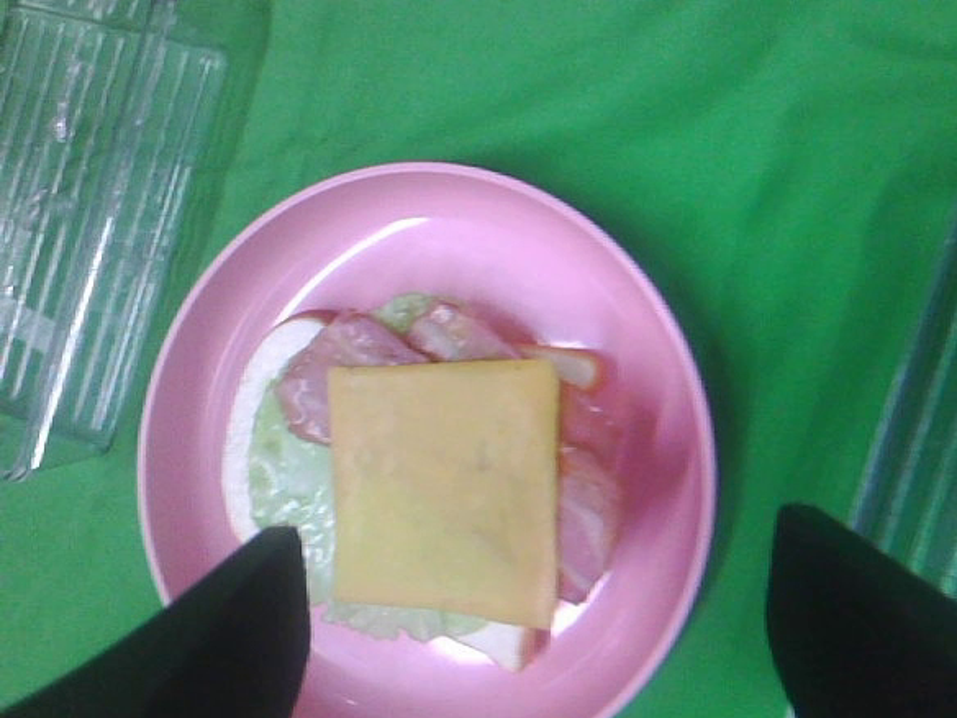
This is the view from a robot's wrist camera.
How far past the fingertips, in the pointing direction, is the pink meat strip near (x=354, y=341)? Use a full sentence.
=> Moving straight along its axis, the tool tip reaches the level of the pink meat strip near (x=354, y=341) after 0.162 m.
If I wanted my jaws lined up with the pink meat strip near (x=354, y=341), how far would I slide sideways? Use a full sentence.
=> The lateral shift required before the jaws line up with the pink meat strip near (x=354, y=341) is 0.054 m to the left.
